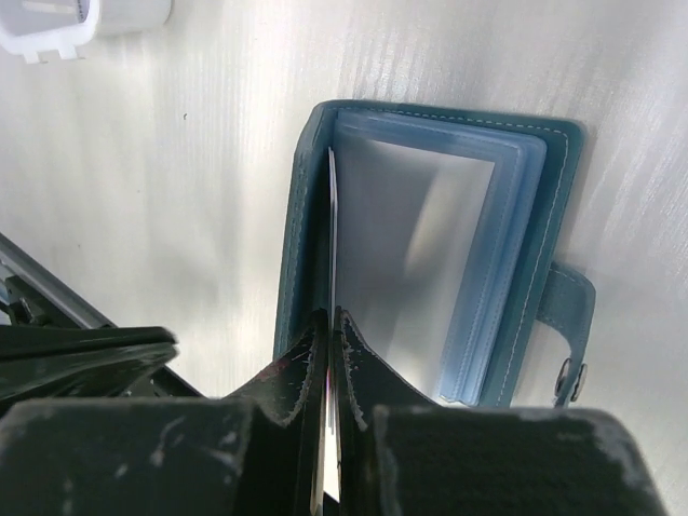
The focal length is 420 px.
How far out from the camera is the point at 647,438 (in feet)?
0.43

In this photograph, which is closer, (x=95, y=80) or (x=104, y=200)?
(x=95, y=80)

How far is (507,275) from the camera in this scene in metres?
0.13

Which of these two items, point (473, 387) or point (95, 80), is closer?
point (473, 387)

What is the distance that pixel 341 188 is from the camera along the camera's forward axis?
158 millimetres

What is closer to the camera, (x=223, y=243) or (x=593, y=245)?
(x=593, y=245)

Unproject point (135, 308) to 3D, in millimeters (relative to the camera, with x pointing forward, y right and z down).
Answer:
(302, -150, 36)

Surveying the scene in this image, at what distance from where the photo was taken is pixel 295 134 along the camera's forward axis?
17.4cm

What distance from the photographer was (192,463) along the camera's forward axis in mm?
30

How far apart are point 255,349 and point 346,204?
0.11 meters

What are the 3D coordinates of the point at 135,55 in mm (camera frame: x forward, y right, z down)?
(217, -108, -105)

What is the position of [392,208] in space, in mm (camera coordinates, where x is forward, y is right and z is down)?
(150, 17, -17)

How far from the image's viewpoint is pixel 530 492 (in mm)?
30

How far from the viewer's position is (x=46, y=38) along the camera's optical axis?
0.608 feet

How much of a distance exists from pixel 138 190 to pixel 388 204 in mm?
174

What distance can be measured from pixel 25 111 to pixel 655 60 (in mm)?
377

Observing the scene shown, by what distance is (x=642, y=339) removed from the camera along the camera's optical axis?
0.12 m

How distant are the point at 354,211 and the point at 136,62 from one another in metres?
0.15

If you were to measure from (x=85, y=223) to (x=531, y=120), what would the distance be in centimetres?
30.7

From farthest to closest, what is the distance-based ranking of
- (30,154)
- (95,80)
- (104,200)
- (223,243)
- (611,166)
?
(30,154) > (104,200) > (95,80) > (223,243) > (611,166)

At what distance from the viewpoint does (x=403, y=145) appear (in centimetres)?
14.0

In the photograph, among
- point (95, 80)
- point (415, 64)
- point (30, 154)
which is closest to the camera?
point (415, 64)

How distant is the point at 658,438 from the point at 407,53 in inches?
5.68
